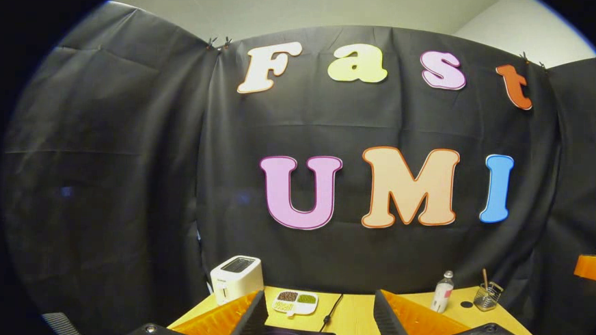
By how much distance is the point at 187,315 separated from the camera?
49.7 cm

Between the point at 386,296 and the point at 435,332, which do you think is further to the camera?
the point at 386,296

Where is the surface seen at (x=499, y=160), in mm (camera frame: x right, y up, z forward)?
(749, 69, 566)

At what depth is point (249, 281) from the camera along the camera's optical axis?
64.8cm

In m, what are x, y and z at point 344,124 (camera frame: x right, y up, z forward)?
(0.158, 0.176, 0.744)

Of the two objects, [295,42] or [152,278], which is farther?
[295,42]

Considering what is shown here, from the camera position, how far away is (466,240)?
586 mm

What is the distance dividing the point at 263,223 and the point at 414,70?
35.36 inches

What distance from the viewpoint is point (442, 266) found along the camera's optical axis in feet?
1.989

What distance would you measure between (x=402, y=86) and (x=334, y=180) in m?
0.481

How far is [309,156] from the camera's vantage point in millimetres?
767

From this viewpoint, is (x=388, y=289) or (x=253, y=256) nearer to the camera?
(x=388, y=289)

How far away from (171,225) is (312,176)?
643mm

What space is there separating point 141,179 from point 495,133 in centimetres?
136.5

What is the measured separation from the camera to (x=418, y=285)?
0.625 m

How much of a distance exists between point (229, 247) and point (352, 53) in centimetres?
105.2

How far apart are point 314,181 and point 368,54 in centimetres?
63.0

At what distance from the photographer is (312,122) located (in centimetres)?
77.7

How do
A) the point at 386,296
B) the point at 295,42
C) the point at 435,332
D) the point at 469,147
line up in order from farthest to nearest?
the point at 295,42 > the point at 469,147 > the point at 386,296 > the point at 435,332

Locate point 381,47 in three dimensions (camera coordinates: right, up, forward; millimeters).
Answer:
(323, 589, 741)

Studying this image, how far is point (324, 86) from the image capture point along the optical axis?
0.781 meters

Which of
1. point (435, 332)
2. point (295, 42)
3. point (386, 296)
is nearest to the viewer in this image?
point (435, 332)

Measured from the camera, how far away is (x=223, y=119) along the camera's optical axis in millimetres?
907
